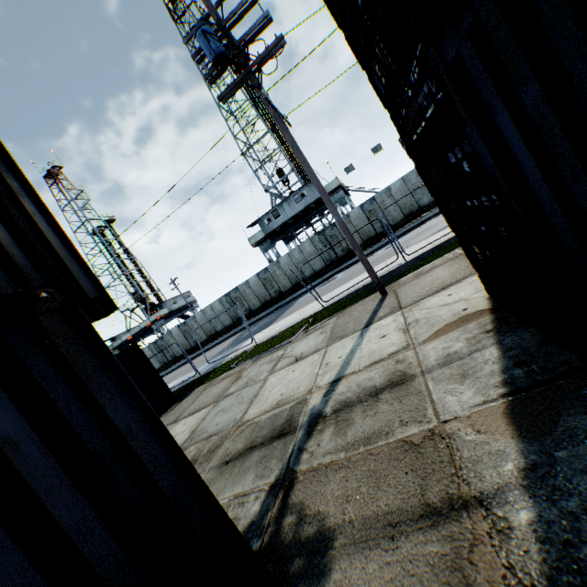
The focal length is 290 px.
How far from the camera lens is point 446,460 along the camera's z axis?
8.70ft

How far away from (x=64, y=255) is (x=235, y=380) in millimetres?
7149

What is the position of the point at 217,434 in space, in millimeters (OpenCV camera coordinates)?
(-1659, 3086, 6434)

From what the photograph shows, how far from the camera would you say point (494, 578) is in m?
1.76

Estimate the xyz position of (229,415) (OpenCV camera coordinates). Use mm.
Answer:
(-1533, 2945, 7059)

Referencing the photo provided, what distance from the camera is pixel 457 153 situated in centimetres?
303

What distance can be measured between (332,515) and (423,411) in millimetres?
1475

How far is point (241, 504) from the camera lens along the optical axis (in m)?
3.76

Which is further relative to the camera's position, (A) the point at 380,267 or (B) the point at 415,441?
(A) the point at 380,267

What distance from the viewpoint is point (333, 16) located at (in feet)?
15.0

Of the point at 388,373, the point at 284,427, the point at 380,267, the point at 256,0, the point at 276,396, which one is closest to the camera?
the point at 388,373

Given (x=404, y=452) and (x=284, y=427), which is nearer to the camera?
(x=404, y=452)

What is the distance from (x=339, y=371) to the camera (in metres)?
5.73

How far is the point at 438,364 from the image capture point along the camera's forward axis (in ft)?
13.3

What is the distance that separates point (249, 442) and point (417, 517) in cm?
349

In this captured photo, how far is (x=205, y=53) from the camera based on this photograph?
780 centimetres

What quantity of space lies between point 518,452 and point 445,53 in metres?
3.05

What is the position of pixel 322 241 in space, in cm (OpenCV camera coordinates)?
(249, -447, 2530)

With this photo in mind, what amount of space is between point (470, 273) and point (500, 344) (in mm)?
3173

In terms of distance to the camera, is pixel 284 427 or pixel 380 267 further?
pixel 380 267

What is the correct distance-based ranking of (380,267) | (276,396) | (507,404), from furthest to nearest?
(380,267), (276,396), (507,404)

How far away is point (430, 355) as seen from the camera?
4.37m

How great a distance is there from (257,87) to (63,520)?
9.51 metres
